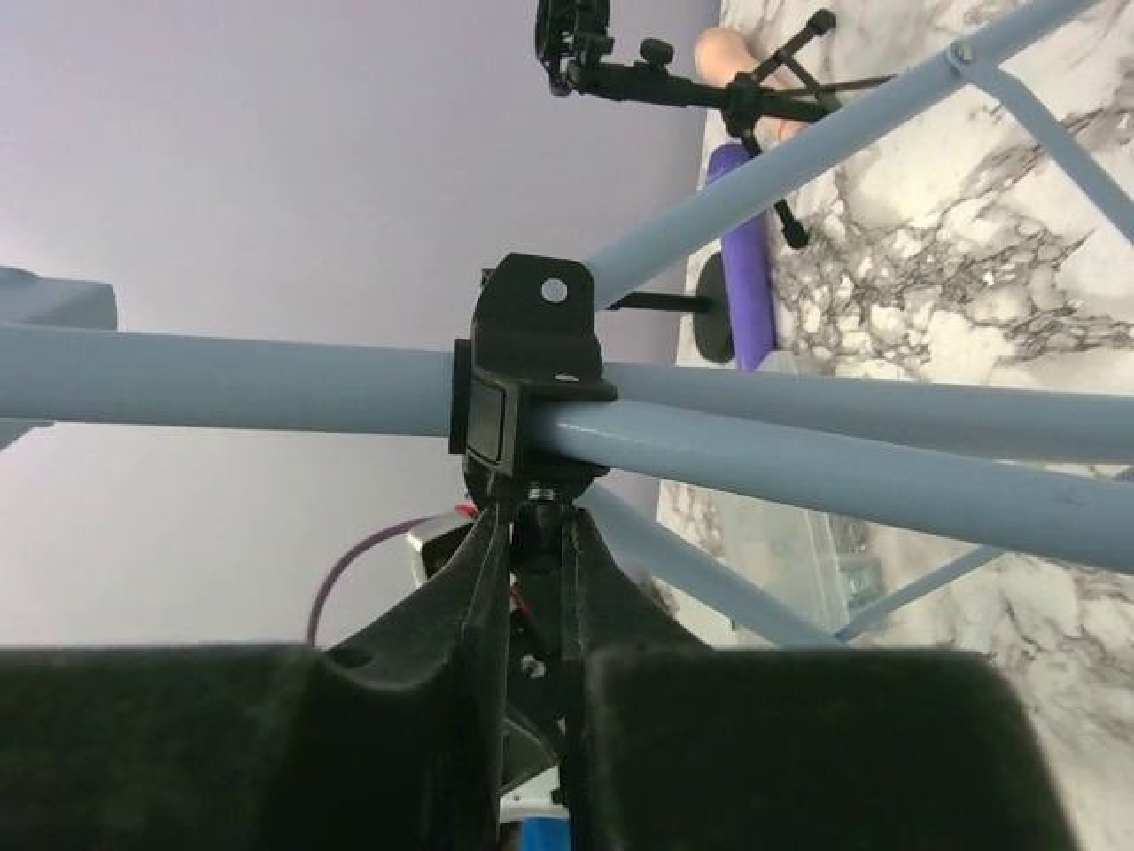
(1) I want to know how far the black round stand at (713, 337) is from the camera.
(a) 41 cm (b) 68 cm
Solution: (b) 68 cm
